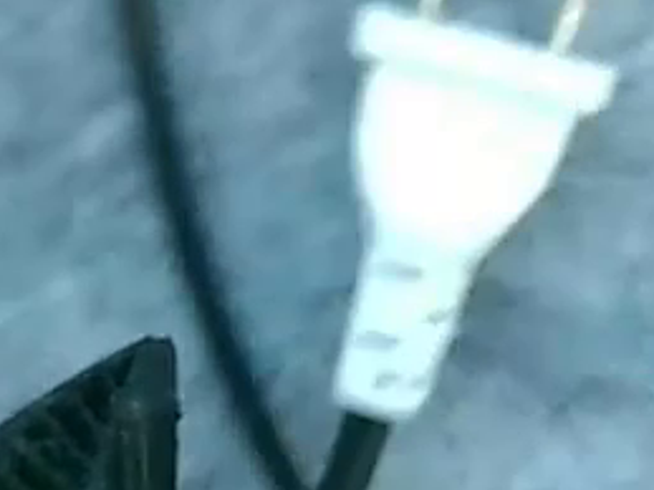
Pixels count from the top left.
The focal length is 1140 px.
Need depth of the surface at 428,299 from the camera. about 11.7cm
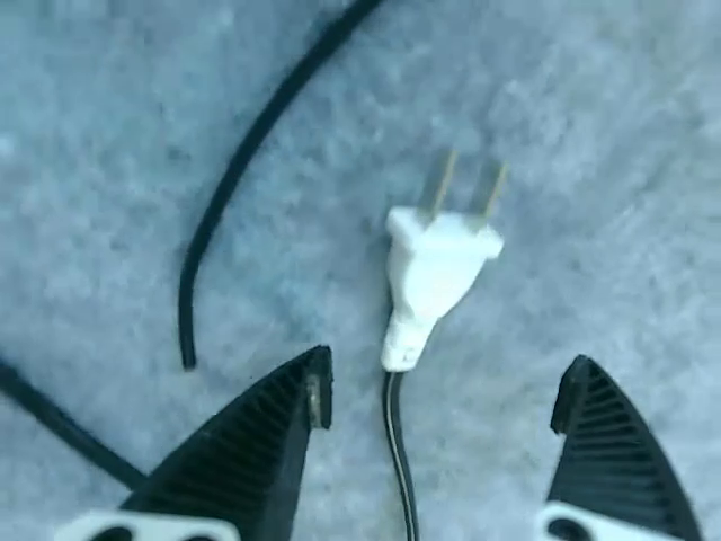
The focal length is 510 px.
Need depth of the surface at 428,519 from the camera. about 15.1cm
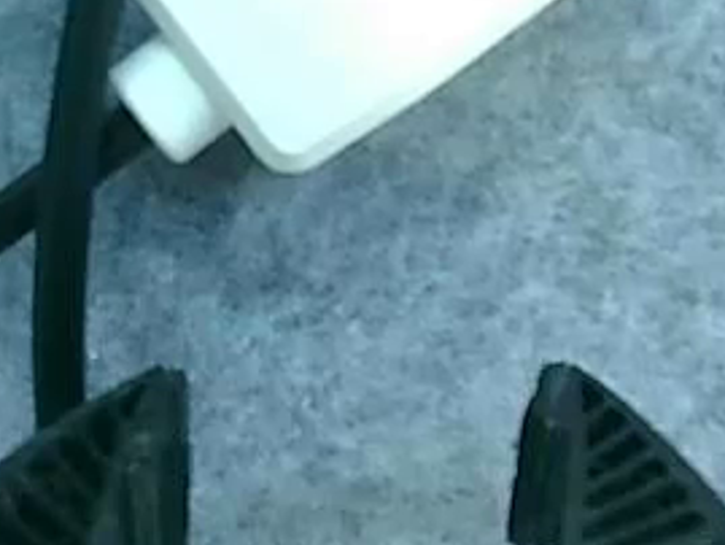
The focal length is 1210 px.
Need depth of the surface at 181,109 from the camera. about 11.2cm
